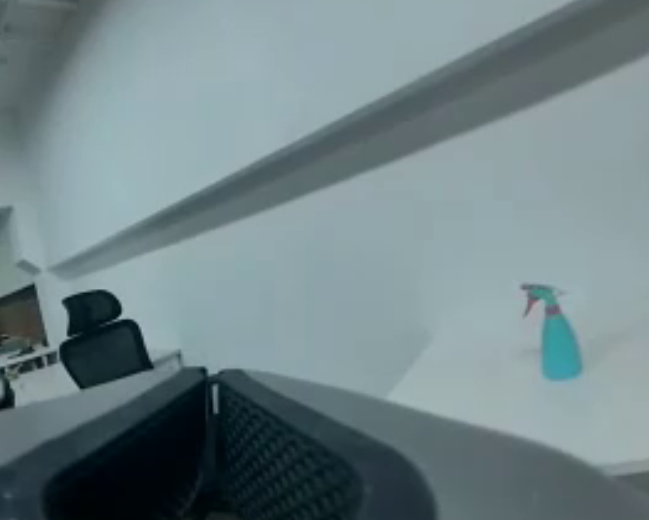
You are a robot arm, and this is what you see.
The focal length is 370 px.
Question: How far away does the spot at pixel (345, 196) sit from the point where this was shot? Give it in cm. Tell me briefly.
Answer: The camera sees the spot at pixel (345, 196) at a depth of 121.9 centimetres.

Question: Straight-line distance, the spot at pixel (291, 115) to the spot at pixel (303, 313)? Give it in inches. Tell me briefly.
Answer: Straight-line distance, the spot at pixel (291, 115) to the spot at pixel (303, 313): 28.3 inches.

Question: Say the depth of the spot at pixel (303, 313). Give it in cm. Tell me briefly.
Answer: The range from the camera to the spot at pixel (303, 313) is 142.2 centimetres.

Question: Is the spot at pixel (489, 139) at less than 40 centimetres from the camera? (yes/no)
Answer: no

